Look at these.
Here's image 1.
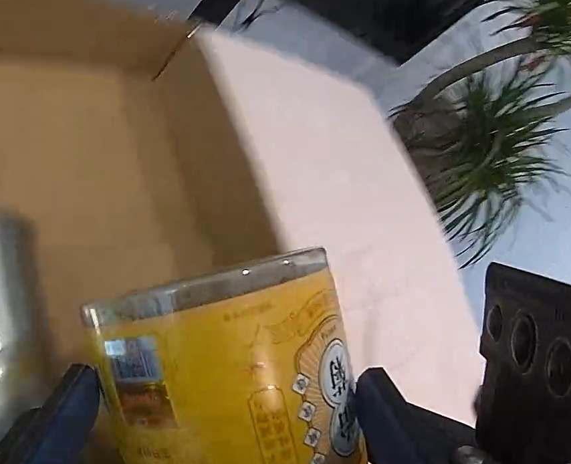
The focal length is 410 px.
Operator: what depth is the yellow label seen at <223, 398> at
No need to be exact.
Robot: approx. 9 cm
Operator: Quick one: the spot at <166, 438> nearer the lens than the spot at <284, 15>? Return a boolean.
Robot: true
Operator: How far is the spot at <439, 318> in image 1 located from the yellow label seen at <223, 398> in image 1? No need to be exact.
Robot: approx. 50 cm
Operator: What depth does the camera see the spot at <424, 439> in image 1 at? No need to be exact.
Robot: approx. 8 cm
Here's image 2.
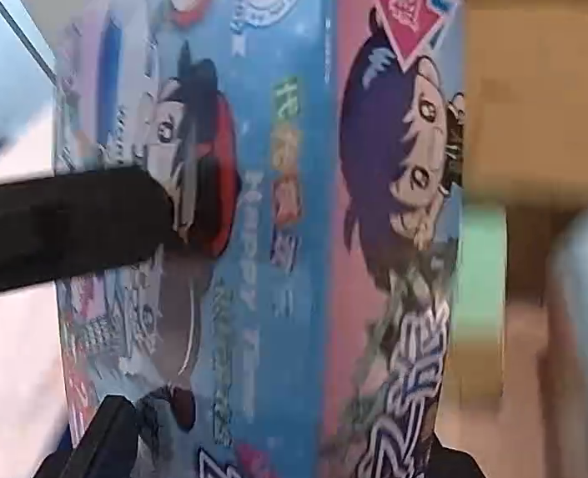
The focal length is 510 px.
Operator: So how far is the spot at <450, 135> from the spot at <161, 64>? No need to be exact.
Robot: approx. 6 cm
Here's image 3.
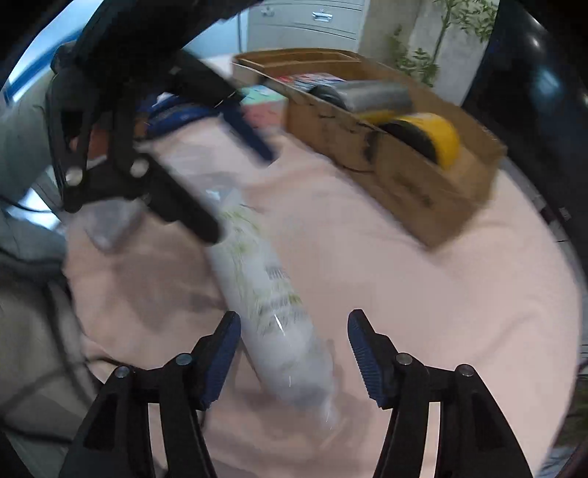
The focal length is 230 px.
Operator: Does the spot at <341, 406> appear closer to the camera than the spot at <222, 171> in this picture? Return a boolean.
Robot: true
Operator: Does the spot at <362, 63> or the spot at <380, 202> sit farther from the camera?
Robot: the spot at <362, 63>
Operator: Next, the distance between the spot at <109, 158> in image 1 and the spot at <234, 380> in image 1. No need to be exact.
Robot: approx. 22 cm
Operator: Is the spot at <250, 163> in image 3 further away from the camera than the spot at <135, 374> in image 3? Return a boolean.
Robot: true
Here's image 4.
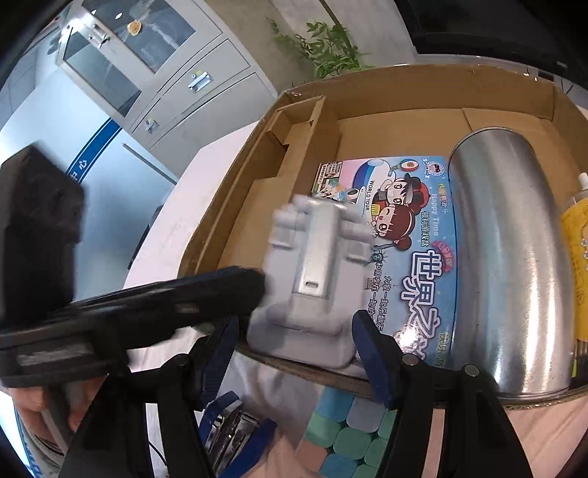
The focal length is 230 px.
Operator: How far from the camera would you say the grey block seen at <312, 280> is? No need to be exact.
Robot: approx. 13 cm
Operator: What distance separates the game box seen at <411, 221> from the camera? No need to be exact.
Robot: approx. 15 cm
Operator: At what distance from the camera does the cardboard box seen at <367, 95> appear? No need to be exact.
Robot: approx. 28 cm
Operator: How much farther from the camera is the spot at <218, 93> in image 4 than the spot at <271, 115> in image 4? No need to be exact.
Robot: approx. 32 cm
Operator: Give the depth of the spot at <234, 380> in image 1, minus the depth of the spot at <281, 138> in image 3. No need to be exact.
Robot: -21 cm
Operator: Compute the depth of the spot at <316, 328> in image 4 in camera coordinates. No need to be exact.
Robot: approx. 12 cm
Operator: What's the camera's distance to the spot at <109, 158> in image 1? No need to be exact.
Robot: approx. 26 cm
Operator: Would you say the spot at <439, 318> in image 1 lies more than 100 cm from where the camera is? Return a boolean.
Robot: false
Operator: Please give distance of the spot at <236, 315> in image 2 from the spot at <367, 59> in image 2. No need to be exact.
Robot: approx. 4 cm
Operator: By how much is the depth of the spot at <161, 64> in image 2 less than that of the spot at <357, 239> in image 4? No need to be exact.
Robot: 5 cm
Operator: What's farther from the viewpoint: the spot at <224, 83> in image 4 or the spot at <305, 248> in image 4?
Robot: the spot at <224, 83> in image 4
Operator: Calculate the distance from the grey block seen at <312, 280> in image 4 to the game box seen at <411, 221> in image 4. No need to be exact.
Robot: approx. 9 cm
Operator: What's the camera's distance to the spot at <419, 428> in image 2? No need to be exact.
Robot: approx. 8 cm
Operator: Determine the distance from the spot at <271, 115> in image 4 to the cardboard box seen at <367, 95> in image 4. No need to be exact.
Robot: approx. 15 cm
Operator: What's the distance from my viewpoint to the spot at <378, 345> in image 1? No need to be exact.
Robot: approx. 41 cm
